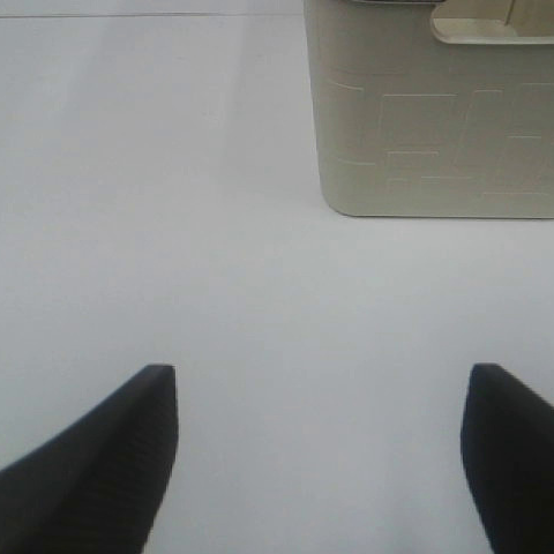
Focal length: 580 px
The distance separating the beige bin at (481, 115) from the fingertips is 0.302 metres.
